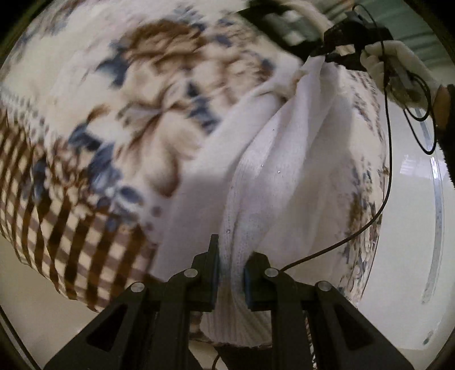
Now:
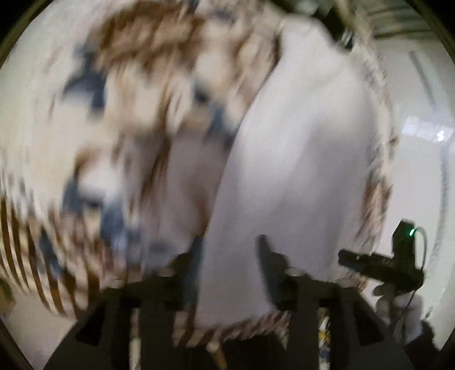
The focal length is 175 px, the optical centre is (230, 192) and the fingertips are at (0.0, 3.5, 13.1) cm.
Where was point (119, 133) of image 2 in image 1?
[127, 102]
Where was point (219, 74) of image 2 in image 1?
[208, 79]
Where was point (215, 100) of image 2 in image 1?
[202, 95]
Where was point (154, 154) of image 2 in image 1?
[147, 121]
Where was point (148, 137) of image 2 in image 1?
[146, 110]
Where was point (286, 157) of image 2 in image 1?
[261, 150]
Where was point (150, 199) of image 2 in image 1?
[135, 151]
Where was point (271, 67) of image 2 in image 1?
[255, 84]
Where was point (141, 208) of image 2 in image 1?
[126, 156]
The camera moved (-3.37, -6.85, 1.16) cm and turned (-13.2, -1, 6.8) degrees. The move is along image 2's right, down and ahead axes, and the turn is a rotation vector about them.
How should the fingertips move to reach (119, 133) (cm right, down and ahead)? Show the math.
Same point in image 1: (127, 102)
Lens distortion: too large to triangulate
Estimated depth ~ 11.3 cm
Right of the camera ~ -8.8 cm
Down from the camera ~ -4.7 cm
From the fingertips = (right, down, depth) - fingertips = (-8.8, -4.7, 11.3) - (0.0, 3.5, 13.1) = (-8.8, -8.2, -1.8) cm
If I closed now, would that point be between the fingertips? no
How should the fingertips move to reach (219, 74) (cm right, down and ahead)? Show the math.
Same point in image 1: (208, 79)
Lens distortion: too large to triangulate
Estimated depth ~ 14.5 cm
Right of the camera ~ -1.1 cm
Down from the camera ~ -11.7 cm
From the fingertips = (right, down, depth) - fingertips = (-1.1, -11.7, 14.5) - (0.0, 3.5, 13.1) = (-1.1, -15.2, 1.4) cm
If I closed now, would that point be between the fingertips? no
